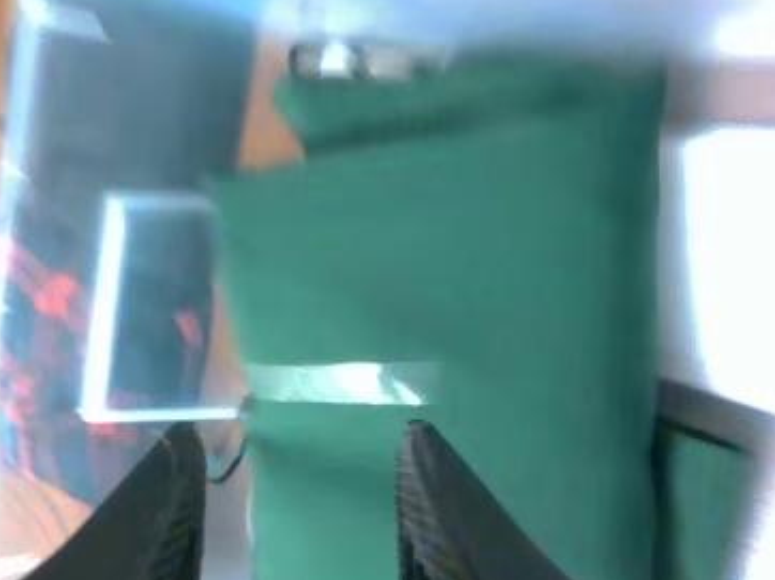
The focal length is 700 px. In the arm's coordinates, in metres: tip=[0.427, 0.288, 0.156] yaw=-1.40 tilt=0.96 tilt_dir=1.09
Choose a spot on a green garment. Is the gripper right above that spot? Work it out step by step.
Green garment: at (444, 249)
Where the gripper would land: (710, 378)
Error right in the picture ≈ -0.055 m
Error up in the picture ≈ 0.037 m
Picture right, in the arm's axes = (cos(yaw), sin(yaw)) = (cos(-1.40), sin(-1.40)) = (0.170, -0.985)
Picture up, in the arm's axes = (-sin(yaw), cos(yaw)) = (0.985, 0.170)
Move = error right · picture right + error up · picture up = -0.055 · (0.170, -0.985) + 0.037 · (0.985, 0.170) = (0.027, 0.060) m
Goal = tip + move = (0.427, 0.288) + (0.027, 0.060) = (0.454, 0.348) m
Length of the move = √(0.027² + 0.060²) = 0.066 m
Lined up (within 0.02 m)? 0.066 ≥ 0.02, so no
